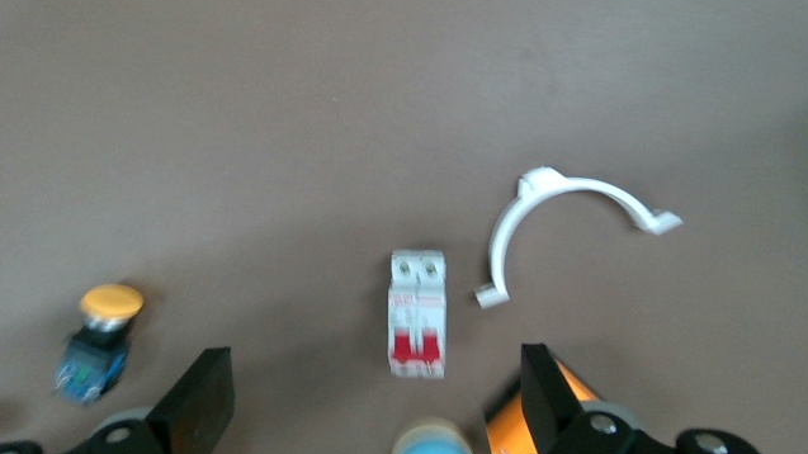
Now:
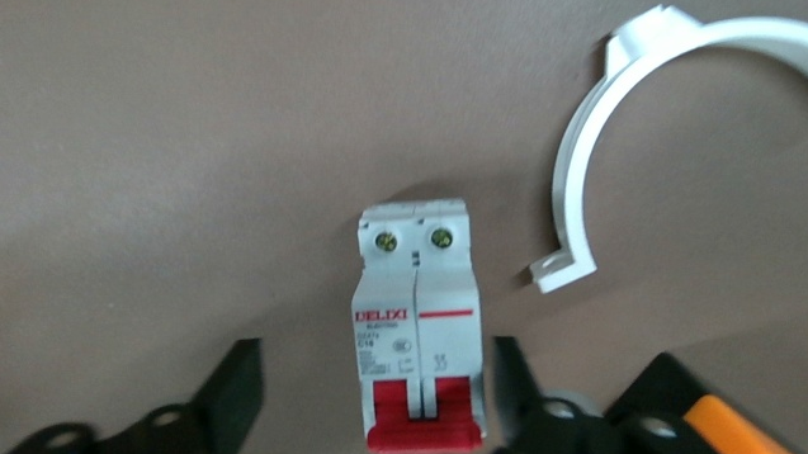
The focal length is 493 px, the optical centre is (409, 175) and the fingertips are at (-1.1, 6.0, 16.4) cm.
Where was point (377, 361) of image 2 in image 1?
[397, 317]
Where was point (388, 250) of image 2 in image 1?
[405, 272]
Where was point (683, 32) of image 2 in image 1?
[556, 180]
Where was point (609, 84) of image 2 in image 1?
[520, 200]
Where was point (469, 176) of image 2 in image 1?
[447, 240]
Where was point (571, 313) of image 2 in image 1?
[495, 320]
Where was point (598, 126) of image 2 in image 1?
[512, 222]
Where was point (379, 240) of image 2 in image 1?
[401, 266]
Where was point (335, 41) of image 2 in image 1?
[385, 163]
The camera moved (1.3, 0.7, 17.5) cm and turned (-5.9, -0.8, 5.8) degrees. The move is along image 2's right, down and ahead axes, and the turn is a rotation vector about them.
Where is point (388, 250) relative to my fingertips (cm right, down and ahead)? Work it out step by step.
Same point in image 1: (405, 272)
Lens distortion: small
With the camera's turn undone = (405, 272) rotated by (5.9, 0.8, -5.8) degrees = (419, 220)
Disparity in x = 419 − 388 = 31 px
Pixels from centre = 419 − 409 = 10 px
Depth = (focal length × move right − pixels from centre × move ahead) ÷ disparity = (493 × 1.3 − 10 × 17.5) ÷ 31 = (640.9 − 175) ÷ 31 = 465.9 ÷ 31 = 15.0 cm
Right of the camera = (x − centre x) × depth ÷ focal length = (388 − 409) × 15.0 ÷ 493 = -0.6 cm
Down from the camera = (y − centre y) × depth ÷ focal length = (250 − 175) × 15.0 ÷ 493 = 2.3 cm
Offset = (right, down, depth) − fingertips = (-0.6, 2.3, 15.0) − (-1.1, 6.0, 16.4) = (0.5, -3.7, -1.4) cm
Would closing now pinch that exact spot? no
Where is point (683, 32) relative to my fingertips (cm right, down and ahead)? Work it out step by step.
Same point in image 1: (556, 180)
Lens distortion: small
With the camera's turn undone = (556, 180) rotated by (5.9, 0.8, -5.8) degrees = (562, 114)
Disparity in x = 562 − 683 = -121 px
Pixels from centre = 562 − 409 = 153 px
Depth = (focal length × move right − pixels from centre × move ahead) ÷ disparity = (493 × 1.3 − 153 × 17.5) ÷ (-121) = (640.9 − 2677.5) ÷ (-121) = -2036.6 ÷ (-121) = 16.8 cm
Right of the camera = (x − centre x) × depth ÷ focal length = (683 − 409) × 16.8 ÷ 493 = 9.3 cm
Down from the camera = (y − centre y) × depth ÷ focal length = (32 − 175) × 16.8 ÷ 493 = -4.9 cm
Offset = (right, down, depth) − fingertips = (9.3, -4.9, 16.8) − (-1.1, 6.0, 16.4) = (10.4, -10.9, 0.4) cm
Would closing now pinch that exact spot? no
